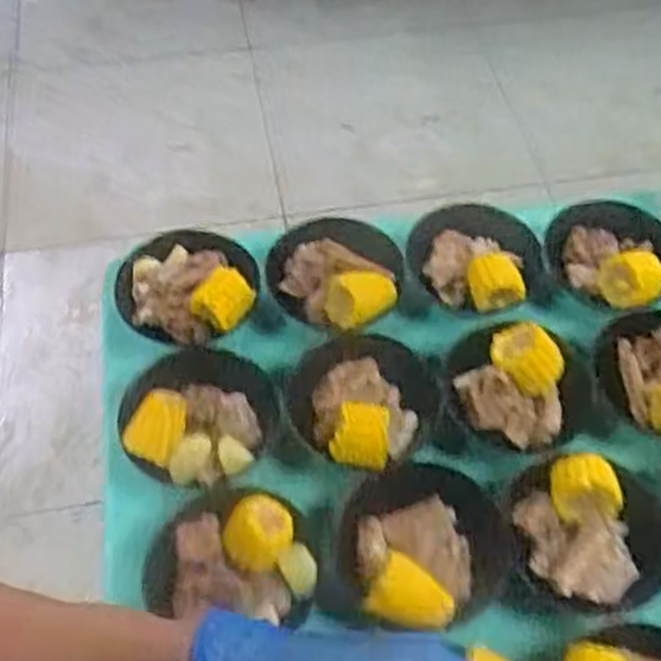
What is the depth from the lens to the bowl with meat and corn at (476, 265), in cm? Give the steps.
Edge pixels: (406, 259), (543, 259)
Real size across the view ≈ 14.4 cm
Apparent size = 543 - 406 = 137 px
Focal length ≈ 880 px
Depth = focal length · real size / apparent size = 880 · 14.4 / 137 = 92.5 cm
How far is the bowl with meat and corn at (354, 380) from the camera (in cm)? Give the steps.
Edge pixels: (283, 397), (440, 397)
Real size across the view ≈ 14.4 cm
Apparent size = 440 - 283 = 157 px
Depth = focal length · real size / apparent size = 880 · 14.4 / 157 = 80.7 cm
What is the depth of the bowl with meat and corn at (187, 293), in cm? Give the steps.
Edge pixels: (114, 287), (259, 287)
Real size across the view ≈ 14.2 cm
Apparent size = 259 - 114 = 145 px
Depth = focal length · real size / apparent size = 880 · 14.2 / 145 = 86.2 cm
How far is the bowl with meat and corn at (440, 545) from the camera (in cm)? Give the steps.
Edge pixels: (333, 545), (510, 545)
Real size across the view ≈ 14.7 cm
Apparent size = 510 - 333 = 177 px
Depth = focal length · real size / apparent size = 880 · 14.7 / 177 = 73.1 cm
